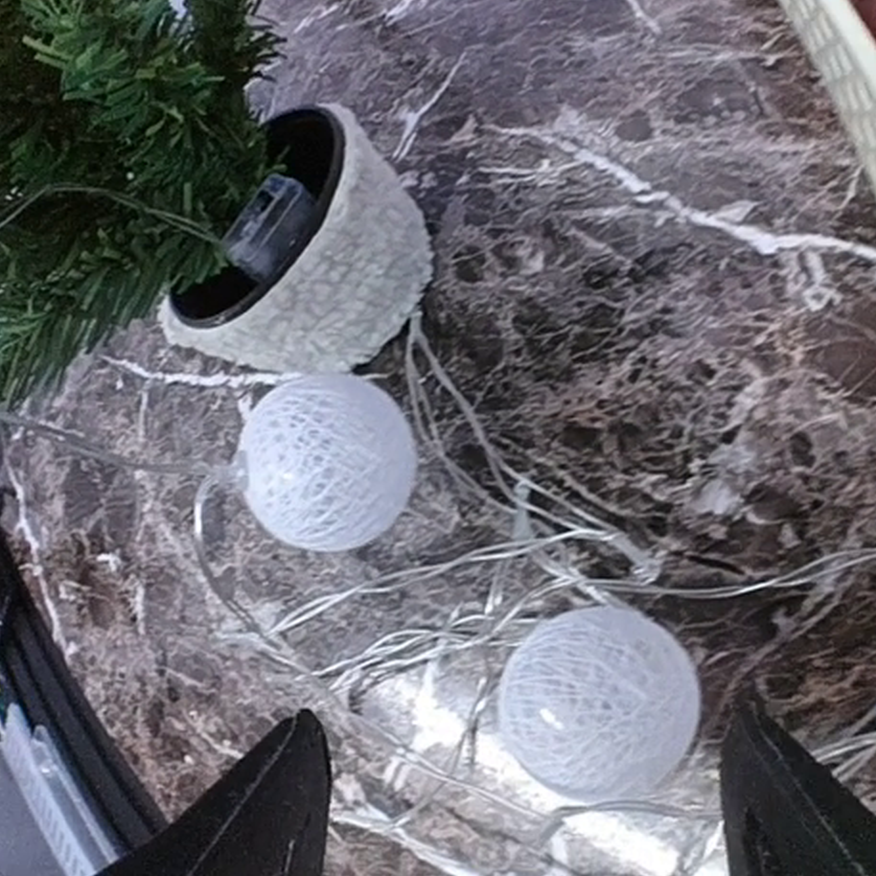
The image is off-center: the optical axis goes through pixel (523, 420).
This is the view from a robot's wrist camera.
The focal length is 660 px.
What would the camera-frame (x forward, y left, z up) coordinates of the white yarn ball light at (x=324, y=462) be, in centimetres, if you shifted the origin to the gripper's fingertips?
[6.7, 5.0, 4.1]
